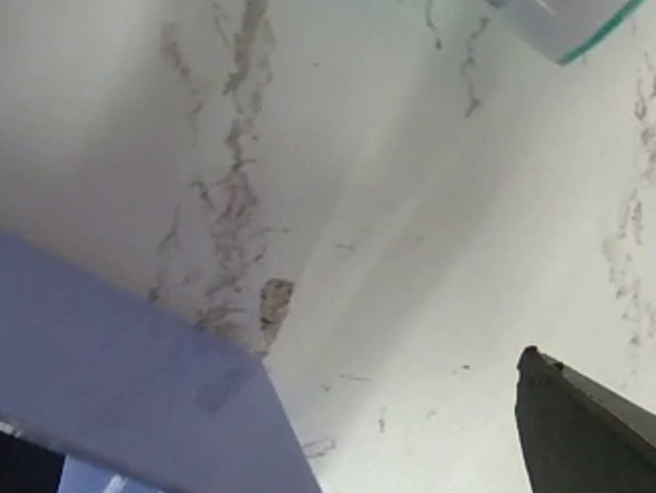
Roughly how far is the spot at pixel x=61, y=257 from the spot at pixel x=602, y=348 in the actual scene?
5 inches
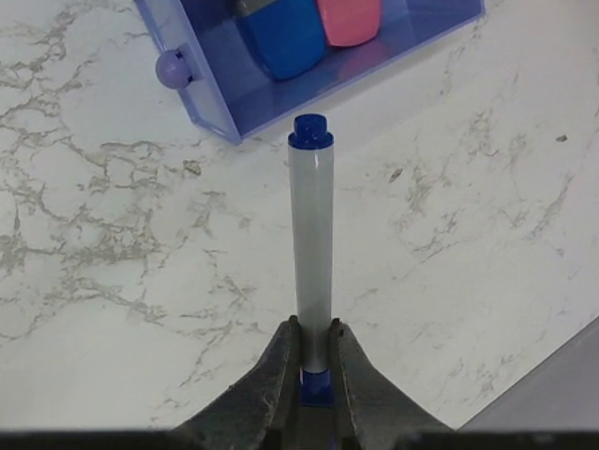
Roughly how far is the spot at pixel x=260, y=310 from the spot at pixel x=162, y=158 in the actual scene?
5 inches
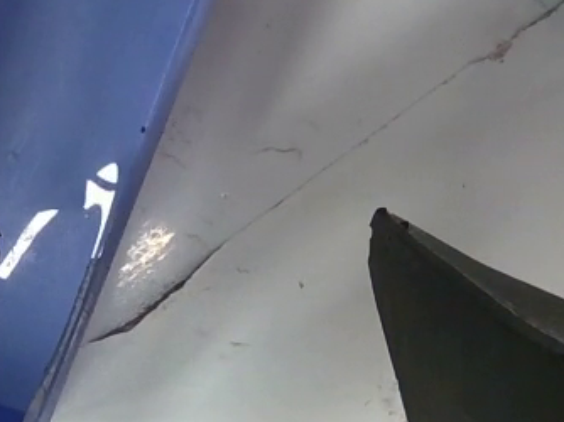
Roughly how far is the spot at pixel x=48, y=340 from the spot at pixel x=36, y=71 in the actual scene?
3 inches
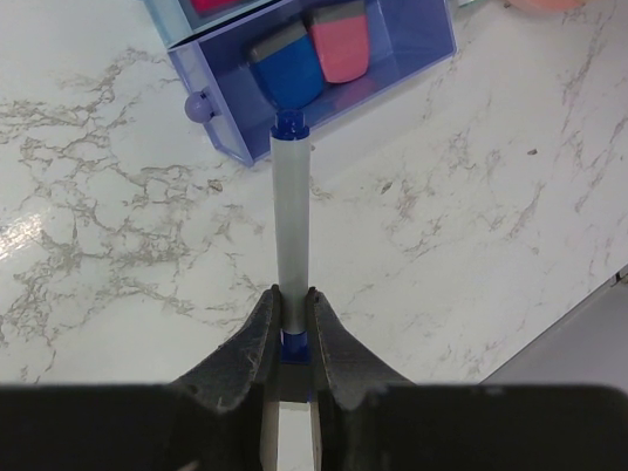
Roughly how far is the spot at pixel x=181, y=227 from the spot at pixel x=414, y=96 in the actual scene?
9 inches
